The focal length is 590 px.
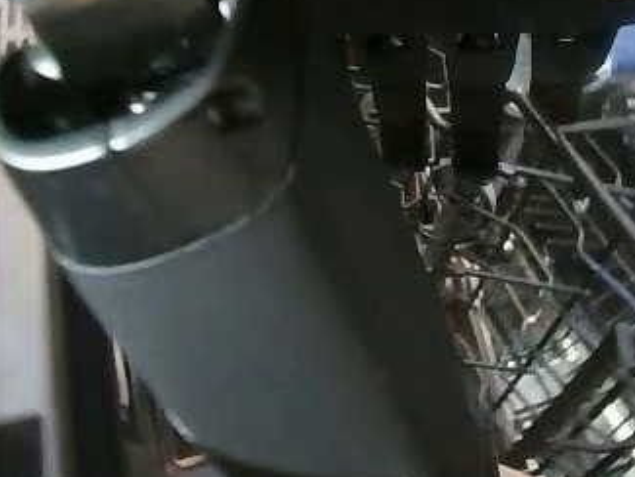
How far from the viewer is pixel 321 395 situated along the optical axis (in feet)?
0.23

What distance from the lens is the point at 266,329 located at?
6.4 centimetres

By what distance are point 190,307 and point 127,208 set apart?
1.2 centimetres

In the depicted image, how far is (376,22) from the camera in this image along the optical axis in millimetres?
76

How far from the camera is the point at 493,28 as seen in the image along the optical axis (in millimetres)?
71

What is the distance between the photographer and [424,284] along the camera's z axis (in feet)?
0.28

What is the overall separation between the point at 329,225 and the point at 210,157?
16 millimetres

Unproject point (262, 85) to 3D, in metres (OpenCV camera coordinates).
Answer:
(-0.004, -0.013, 0.054)

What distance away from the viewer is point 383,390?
0.240 feet

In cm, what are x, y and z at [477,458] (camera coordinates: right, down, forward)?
(2.7, 3.8, 9.6)

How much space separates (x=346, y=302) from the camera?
0.07 metres

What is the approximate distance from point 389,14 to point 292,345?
0.04 m

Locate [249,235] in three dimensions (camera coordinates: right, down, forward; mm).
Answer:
(-6, 0, 58)

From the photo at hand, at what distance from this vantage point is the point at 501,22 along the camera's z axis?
6.9 cm

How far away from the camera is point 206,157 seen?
0.06m
